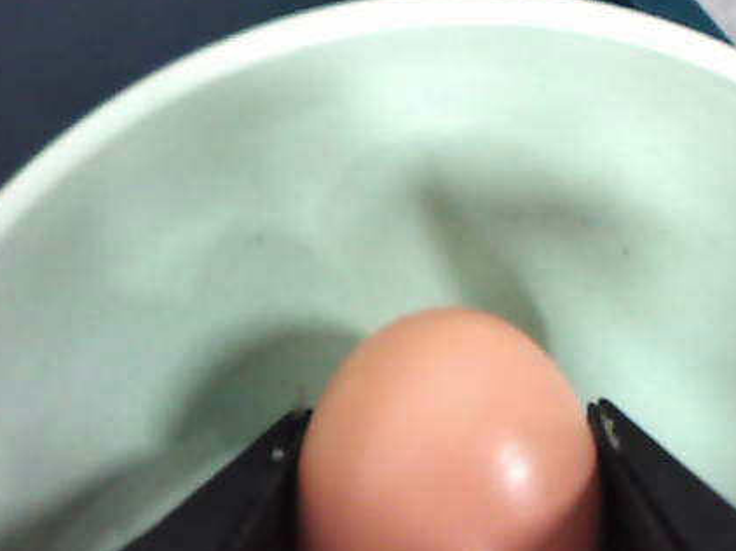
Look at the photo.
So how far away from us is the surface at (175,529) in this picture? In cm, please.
~9.2 cm
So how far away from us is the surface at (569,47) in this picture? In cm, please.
~8.4 cm
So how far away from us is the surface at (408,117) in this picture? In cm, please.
~9.9 cm
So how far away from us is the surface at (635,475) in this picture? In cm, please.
~9.8 cm
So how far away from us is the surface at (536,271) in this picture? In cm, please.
~12.9 cm
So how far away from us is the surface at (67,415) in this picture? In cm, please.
~10.5 cm
